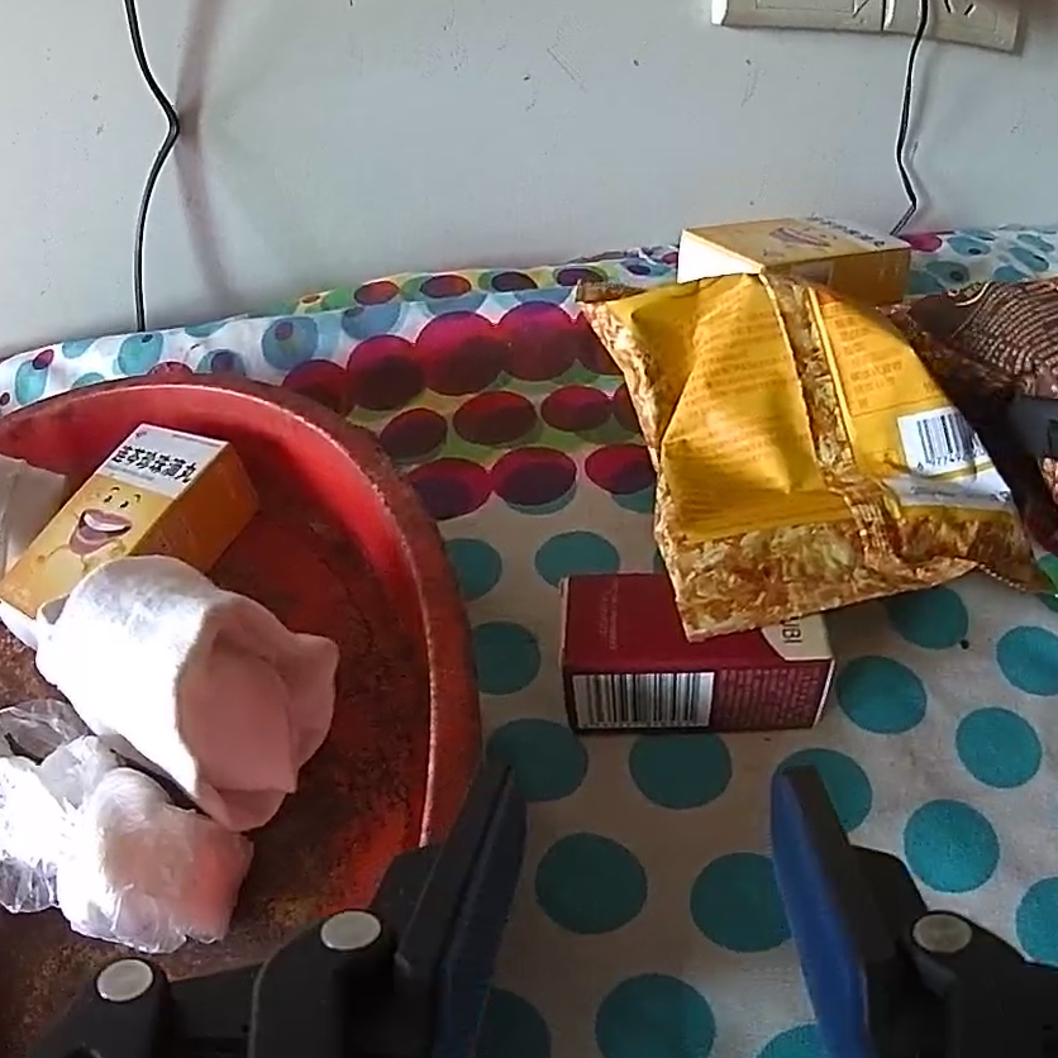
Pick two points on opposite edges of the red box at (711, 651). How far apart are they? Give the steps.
Physical size ≈ 6.1 cm
Edges: (561, 653), (829, 651)
Size in the image = √((829 − 561)² + (653 − 651)²) = 268 px
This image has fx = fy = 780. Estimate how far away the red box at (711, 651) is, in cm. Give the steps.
Depth = focal length × physical size / size in the image = 780 × 6.1 / 268 = 17.8 cm
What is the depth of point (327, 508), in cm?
23.3
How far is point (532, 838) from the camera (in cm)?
17.4
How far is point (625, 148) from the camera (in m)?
0.328
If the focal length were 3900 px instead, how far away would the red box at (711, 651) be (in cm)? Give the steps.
Depth = focal length × physical size / size in the image = 3900 × 6.1 / 268 = 88.8 cm
